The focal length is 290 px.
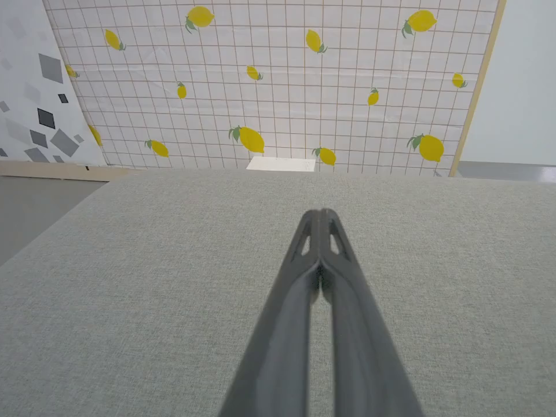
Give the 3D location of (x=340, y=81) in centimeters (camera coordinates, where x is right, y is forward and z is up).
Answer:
(18.1, 79.5, 37.3)

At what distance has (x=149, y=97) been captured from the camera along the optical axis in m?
0.936

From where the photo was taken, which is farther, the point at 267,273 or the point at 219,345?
the point at 267,273

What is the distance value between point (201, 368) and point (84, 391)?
8.0 cm

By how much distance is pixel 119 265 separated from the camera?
301mm

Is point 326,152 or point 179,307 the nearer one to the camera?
point 179,307

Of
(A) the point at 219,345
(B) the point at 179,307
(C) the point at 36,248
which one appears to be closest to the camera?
(A) the point at 219,345

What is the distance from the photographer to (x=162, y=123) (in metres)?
0.984

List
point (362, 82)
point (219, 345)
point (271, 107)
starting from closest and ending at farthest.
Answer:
point (219, 345) → point (362, 82) → point (271, 107)

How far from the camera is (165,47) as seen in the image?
32.83 inches

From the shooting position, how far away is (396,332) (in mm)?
209

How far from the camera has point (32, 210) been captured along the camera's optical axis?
42.63 inches

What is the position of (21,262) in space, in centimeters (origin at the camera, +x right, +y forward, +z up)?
(-28.4, 33.3, -5.9)

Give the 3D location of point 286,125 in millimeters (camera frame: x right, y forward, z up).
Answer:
(29, 905, 268)

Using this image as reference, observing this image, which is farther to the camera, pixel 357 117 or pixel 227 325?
pixel 357 117

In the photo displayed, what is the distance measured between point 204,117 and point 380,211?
772mm

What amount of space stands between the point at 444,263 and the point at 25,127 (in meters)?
1.434

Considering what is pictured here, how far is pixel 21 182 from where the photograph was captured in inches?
49.95

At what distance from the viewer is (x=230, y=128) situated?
0.949 m

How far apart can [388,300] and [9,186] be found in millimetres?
1598

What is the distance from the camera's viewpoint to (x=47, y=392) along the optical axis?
20.7cm

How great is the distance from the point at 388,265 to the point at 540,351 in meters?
0.127

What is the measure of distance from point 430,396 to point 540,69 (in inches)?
45.49
